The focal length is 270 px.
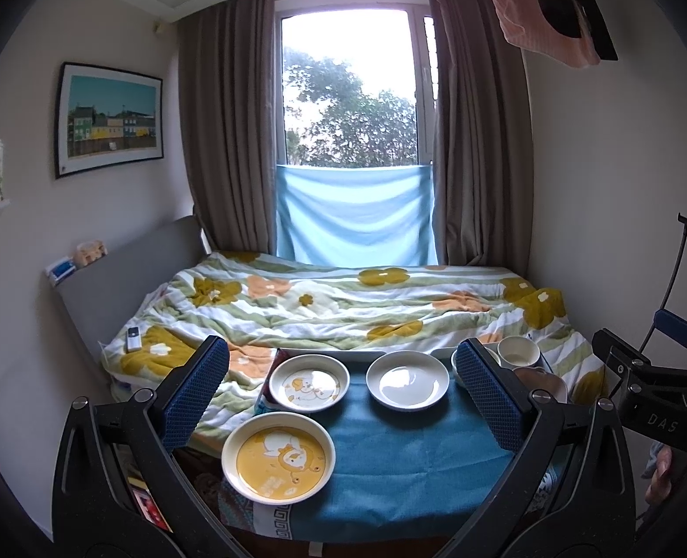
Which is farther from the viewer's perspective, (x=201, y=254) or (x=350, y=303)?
(x=201, y=254)

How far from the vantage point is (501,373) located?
0.273 feet

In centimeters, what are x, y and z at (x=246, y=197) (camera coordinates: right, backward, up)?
(-59.7, -154.1, 49.6)

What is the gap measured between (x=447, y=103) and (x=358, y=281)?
117.8 centimetres

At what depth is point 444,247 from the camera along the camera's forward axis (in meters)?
1.693

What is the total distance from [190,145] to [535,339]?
6.922ft

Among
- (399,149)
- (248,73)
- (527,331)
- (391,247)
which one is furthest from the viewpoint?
(391,247)

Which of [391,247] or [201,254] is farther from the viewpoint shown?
[391,247]

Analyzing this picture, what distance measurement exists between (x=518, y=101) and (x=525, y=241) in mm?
932

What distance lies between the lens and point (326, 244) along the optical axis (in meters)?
1.819

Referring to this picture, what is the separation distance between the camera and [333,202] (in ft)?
5.599

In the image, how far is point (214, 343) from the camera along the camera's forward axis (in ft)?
0.338

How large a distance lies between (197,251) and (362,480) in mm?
1606

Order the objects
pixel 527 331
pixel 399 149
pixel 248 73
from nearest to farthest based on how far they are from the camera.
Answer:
pixel 527 331 → pixel 248 73 → pixel 399 149

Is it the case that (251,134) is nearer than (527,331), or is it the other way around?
(527,331)

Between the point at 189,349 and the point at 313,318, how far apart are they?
0.544 meters

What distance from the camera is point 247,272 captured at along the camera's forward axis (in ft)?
4.957

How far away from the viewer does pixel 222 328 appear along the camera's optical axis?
1038 mm

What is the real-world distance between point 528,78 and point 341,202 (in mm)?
1604

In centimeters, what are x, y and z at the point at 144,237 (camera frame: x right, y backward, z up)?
(-102.0, -110.4, 19.5)

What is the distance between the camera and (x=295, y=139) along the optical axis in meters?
1.566

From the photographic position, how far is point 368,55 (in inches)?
51.48

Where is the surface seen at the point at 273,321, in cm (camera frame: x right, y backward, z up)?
(-30.8, -116.0, -19.1)
